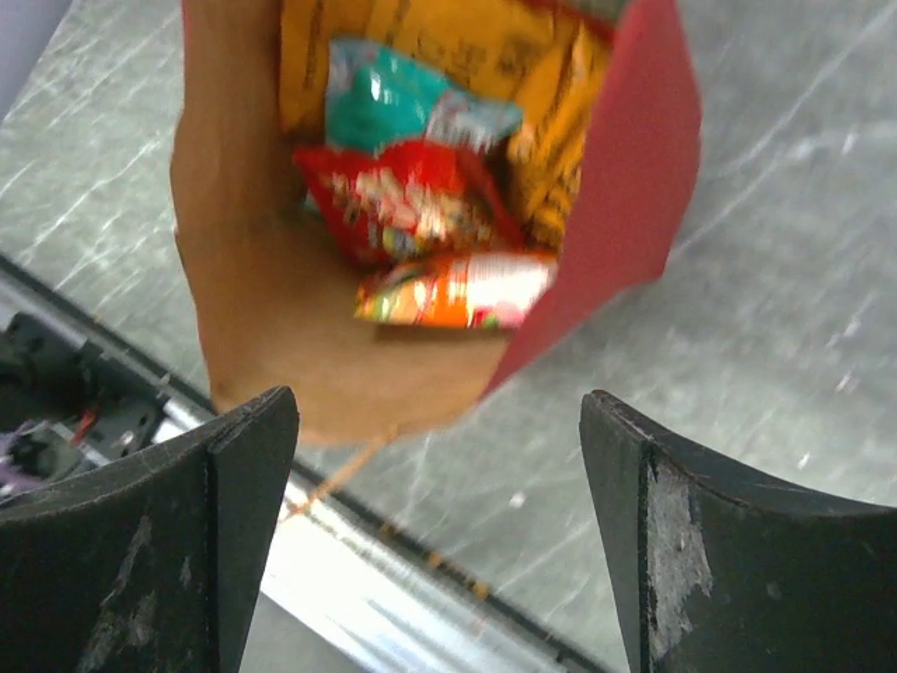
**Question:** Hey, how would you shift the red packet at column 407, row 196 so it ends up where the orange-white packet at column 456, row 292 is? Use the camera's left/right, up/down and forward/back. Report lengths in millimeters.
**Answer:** 31mm to the right, 60mm down and 0mm back

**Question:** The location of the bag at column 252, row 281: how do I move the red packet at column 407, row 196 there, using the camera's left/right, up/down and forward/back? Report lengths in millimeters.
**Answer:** 95mm to the left, 54mm down and 8mm back

